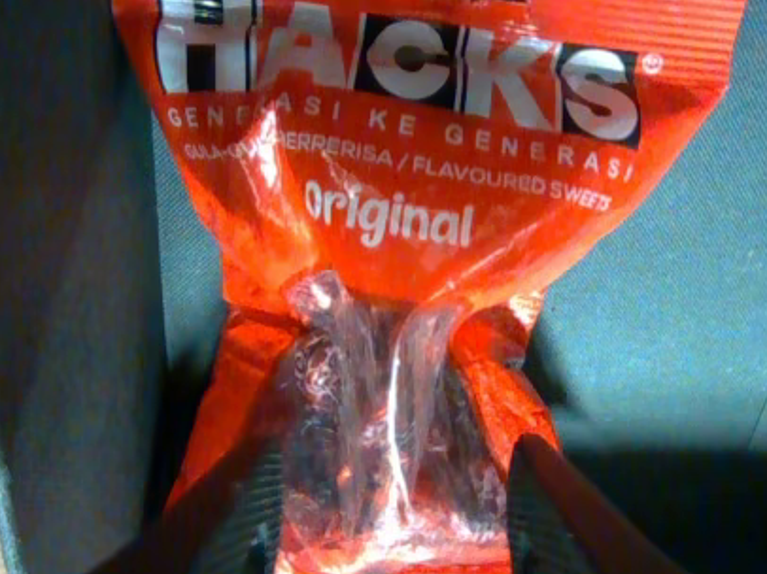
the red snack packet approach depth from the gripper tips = 0.03 m
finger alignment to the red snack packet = Right: 0.01 m; up: 0.05 m
